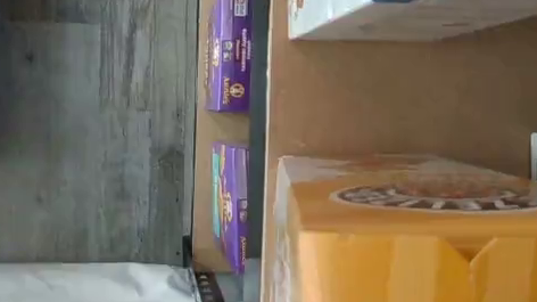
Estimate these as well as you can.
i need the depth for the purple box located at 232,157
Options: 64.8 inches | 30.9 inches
30.9 inches
